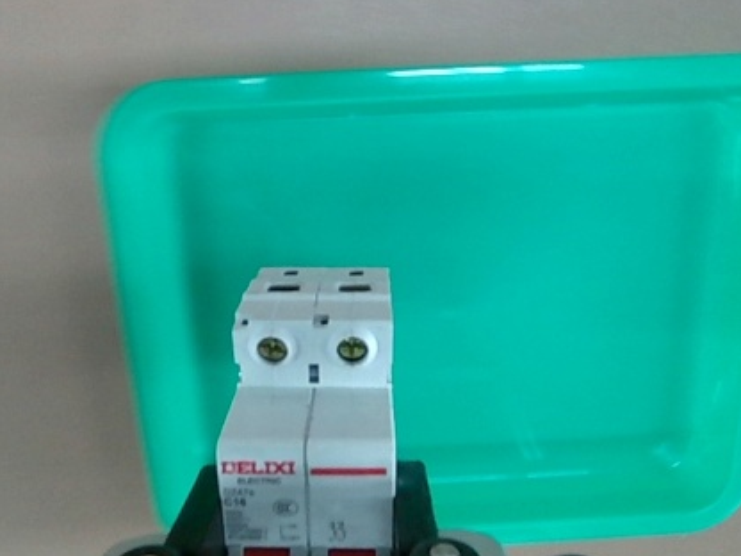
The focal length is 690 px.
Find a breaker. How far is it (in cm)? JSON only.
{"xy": [307, 442], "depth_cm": 13.9}
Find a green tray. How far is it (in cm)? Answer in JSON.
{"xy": [579, 223], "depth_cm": 35.7}
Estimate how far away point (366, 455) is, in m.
0.139
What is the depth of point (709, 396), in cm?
38.9
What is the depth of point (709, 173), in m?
0.351
